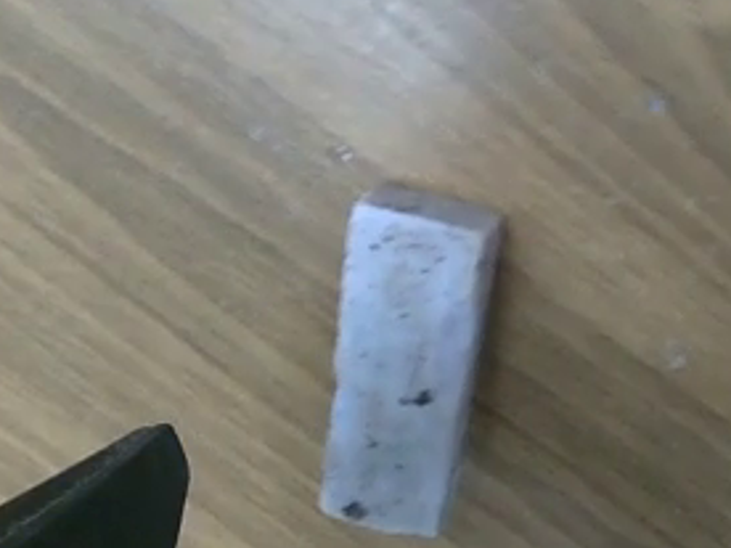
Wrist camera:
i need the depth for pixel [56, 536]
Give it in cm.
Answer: I'd say 11.2 cm.
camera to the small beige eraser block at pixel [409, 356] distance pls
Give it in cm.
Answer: Depth: 15.6 cm.
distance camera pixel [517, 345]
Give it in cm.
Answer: Estimated at 16.2 cm.
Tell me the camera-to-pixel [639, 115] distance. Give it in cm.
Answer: Looks like 14.3 cm.
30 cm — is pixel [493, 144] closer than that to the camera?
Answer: yes
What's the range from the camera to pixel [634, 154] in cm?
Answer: Roughly 14.5 cm from the viewpoint.
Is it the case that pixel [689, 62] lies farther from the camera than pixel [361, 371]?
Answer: no
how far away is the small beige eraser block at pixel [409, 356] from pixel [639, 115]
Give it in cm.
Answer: Best guess: 4.9 cm.
